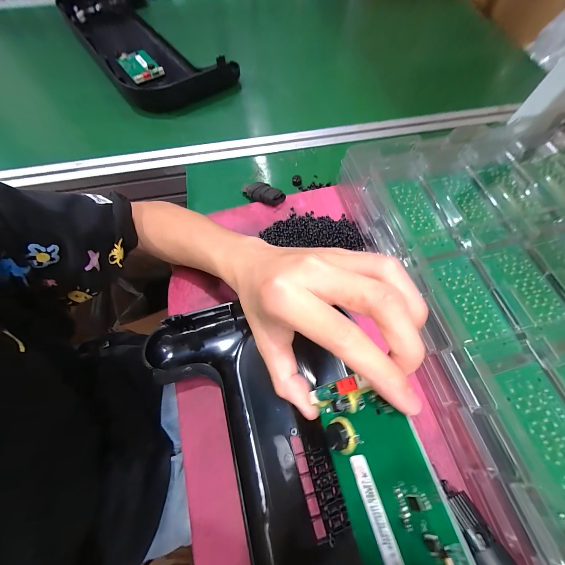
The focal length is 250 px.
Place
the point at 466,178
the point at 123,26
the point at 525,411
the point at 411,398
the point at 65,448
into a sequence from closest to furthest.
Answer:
the point at 411,398 → the point at 525,411 → the point at 65,448 → the point at 466,178 → the point at 123,26

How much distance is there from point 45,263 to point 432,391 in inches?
15.83

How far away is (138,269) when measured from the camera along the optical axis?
991 mm

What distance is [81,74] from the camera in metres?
0.93

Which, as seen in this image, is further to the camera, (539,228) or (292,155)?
(292,155)

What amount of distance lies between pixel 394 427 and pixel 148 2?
1.11m

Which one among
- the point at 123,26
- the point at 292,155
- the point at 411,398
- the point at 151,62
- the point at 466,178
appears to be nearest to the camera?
the point at 411,398

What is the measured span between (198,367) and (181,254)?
0.12 metres

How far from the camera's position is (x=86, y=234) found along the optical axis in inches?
9.87

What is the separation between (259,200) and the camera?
1.147ft

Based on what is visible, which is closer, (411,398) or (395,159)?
(411,398)

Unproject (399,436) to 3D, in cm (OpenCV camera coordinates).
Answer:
(5.6, 7.4, 11.8)

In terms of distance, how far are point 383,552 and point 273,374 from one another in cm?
9.9

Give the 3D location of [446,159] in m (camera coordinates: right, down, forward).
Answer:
(0.214, -0.160, 0.319)

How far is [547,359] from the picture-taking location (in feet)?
0.74

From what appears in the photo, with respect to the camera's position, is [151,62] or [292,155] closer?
[292,155]

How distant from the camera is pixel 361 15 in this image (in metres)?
0.75

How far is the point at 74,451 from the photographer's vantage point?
27.2cm

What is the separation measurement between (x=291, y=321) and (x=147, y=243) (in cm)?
24.2

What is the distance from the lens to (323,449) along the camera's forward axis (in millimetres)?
229

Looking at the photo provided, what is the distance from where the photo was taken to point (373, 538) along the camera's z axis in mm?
125

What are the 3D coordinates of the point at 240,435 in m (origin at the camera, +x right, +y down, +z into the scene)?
(-0.040, 0.146, 0.235)

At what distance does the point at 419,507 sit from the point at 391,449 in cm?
2.2
